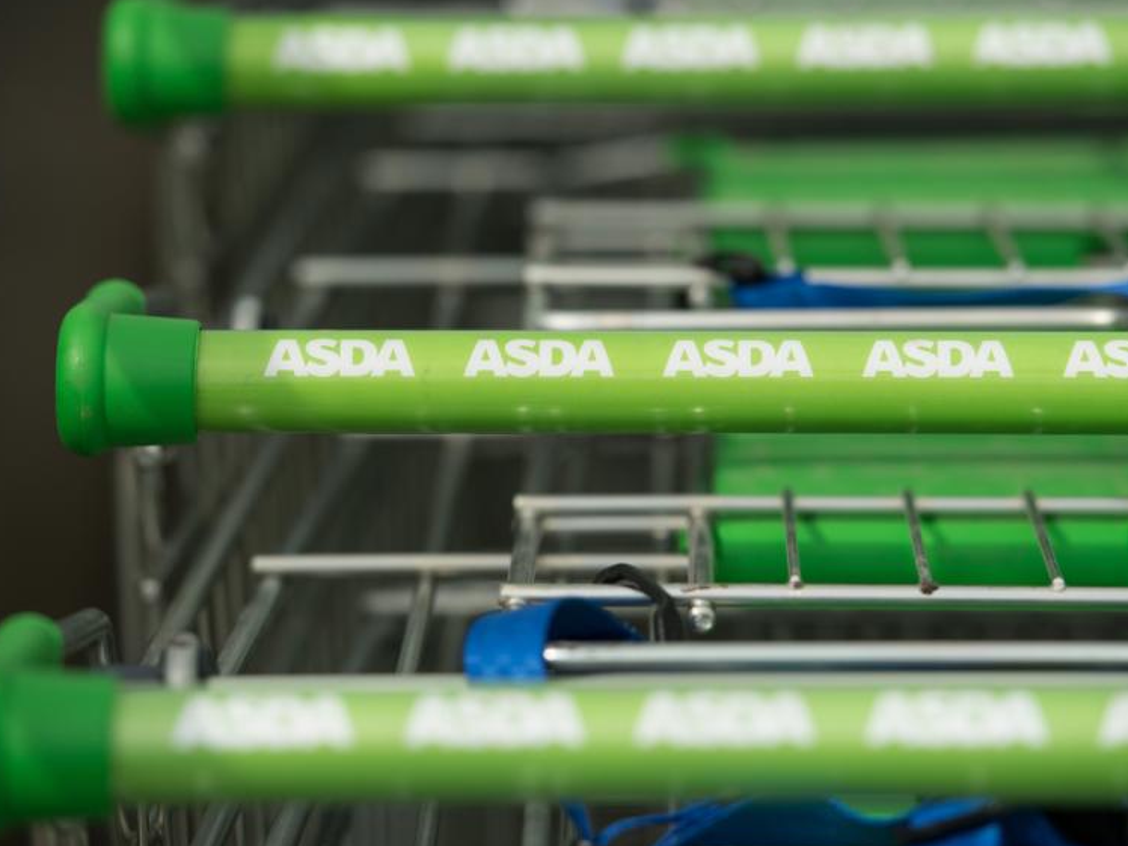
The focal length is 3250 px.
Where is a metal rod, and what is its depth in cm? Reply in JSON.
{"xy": [976, 594], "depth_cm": 86.8}
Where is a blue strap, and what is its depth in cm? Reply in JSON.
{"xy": [840, 294], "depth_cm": 101.5}
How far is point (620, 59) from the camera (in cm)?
105.7
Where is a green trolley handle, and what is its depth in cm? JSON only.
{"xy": [720, 62], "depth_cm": 106.0}
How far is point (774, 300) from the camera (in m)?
1.019
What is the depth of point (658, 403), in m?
0.857
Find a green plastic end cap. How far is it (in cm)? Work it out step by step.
Position in the image: (26, 733)
Edge pixels: (23, 822), (30, 614)
Span in pixels = √((30 - 23)² + (822 - 614)²) = 208 px
Real span ≈ 4.8 cm
Depth = focal length · real span / span in pixels = 3250 · 4.8 / 208 = 75.0 cm
